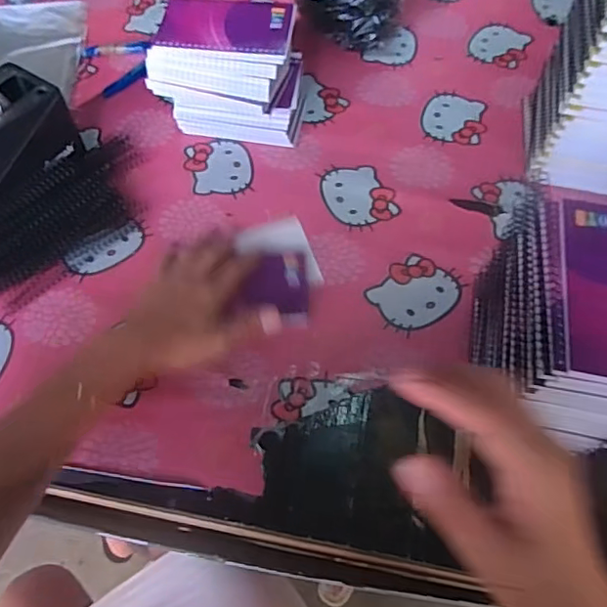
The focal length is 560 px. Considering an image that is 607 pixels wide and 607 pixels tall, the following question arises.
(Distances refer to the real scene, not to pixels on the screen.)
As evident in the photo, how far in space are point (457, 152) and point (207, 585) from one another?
544 mm

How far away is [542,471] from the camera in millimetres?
266

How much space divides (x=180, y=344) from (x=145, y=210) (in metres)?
0.200

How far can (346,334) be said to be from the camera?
0.521m

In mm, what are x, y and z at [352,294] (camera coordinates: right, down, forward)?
(46, -8, 542)

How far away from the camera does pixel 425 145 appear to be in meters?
0.650

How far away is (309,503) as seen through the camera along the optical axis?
448mm

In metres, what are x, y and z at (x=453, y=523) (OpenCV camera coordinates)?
(0.070, 0.104, 0.262)

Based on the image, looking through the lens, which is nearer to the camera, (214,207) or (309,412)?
(309,412)

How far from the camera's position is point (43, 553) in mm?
1204

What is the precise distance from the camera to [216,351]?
1.534ft

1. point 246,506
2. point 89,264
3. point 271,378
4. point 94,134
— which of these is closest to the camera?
point 246,506

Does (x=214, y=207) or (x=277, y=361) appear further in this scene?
(x=214, y=207)

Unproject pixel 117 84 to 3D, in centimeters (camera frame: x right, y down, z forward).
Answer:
(-23.1, -27.0, 69.5)

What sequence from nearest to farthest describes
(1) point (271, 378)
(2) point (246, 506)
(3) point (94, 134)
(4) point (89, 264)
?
(2) point (246, 506), (1) point (271, 378), (4) point (89, 264), (3) point (94, 134)

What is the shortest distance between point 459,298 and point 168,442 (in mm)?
299

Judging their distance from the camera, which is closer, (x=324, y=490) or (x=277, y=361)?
(x=324, y=490)

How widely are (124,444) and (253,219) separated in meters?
0.261

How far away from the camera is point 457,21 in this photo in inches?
30.34

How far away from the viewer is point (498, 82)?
0.704 m

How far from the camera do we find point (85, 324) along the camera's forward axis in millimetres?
525

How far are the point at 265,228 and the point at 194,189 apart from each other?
0.323ft

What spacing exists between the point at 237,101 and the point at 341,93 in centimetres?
16.0
